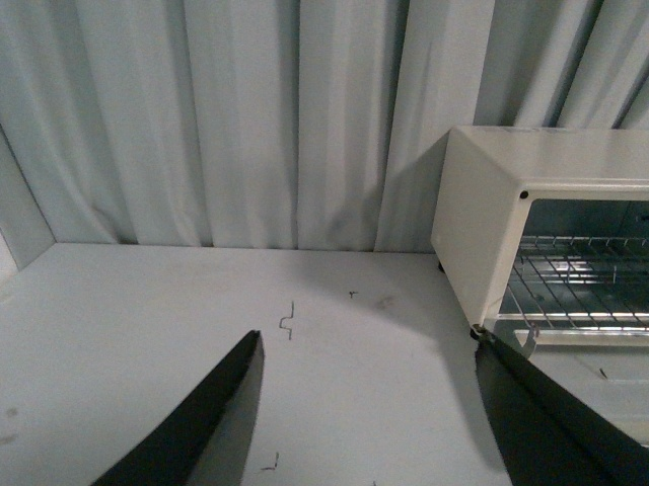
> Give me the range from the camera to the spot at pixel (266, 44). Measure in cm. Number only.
45.5
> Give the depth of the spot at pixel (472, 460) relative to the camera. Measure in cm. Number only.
34.1
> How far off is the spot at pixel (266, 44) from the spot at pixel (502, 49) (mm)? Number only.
276
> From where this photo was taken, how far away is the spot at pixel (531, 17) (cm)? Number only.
45.6
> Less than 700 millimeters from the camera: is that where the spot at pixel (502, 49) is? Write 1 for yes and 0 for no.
1
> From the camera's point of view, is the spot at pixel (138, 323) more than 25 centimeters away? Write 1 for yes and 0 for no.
1
